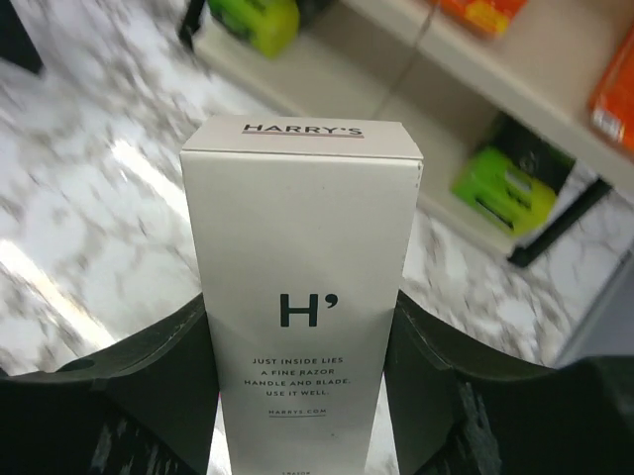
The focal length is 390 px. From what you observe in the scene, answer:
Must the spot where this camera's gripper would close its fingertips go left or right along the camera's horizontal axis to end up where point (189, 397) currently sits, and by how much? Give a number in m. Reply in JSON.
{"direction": "left", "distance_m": 0.026}

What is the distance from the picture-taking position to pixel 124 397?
6.4 centimetres

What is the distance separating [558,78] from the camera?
0.277 m

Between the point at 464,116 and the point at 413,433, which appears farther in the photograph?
the point at 464,116

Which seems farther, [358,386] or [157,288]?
[157,288]

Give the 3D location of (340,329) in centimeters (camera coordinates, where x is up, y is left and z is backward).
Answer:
(-2.7, -0.6, -11.7)

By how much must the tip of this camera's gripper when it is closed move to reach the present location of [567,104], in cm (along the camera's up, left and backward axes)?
(11.5, -18.1, -12.2)

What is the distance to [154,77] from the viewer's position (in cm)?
47.3

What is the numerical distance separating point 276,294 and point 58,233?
0.415 meters

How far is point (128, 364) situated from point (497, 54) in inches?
11.74

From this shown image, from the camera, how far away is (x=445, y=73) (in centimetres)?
51.1

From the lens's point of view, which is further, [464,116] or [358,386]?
[464,116]

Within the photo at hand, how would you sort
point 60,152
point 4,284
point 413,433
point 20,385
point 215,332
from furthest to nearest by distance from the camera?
point 60,152, point 4,284, point 215,332, point 413,433, point 20,385

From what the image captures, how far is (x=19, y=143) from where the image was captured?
43.3 cm

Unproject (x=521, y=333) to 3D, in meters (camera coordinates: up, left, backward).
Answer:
(-0.118, -0.252, -0.481)

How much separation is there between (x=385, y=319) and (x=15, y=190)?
1.560 feet

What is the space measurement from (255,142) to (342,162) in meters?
0.022

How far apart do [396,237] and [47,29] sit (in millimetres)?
564

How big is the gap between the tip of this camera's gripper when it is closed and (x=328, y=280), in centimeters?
4.3

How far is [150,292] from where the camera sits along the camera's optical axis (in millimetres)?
423

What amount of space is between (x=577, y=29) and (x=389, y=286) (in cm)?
30.9

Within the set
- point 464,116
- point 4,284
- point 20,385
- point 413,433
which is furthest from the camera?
point 464,116

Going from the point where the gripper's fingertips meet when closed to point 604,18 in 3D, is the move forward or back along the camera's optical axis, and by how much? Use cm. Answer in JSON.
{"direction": "forward", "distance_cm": 15.4}

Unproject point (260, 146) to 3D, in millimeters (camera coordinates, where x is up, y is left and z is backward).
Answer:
(22, 14, -92)

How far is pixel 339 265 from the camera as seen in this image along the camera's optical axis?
4.15 inches

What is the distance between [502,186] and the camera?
1.408 ft

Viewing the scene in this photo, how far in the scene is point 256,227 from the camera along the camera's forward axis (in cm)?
9.8
